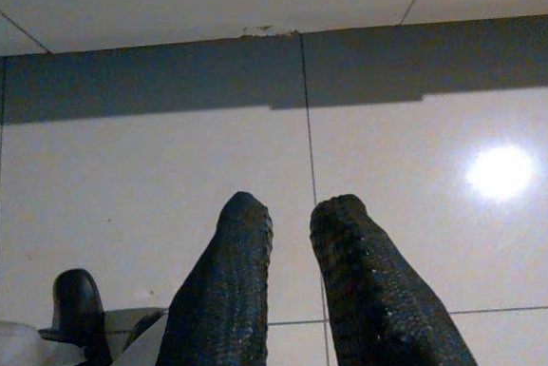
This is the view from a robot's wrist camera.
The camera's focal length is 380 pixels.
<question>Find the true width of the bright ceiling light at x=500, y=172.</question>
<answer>9.7 cm</answer>
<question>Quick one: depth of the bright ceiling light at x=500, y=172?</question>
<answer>66.7 cm</answer>
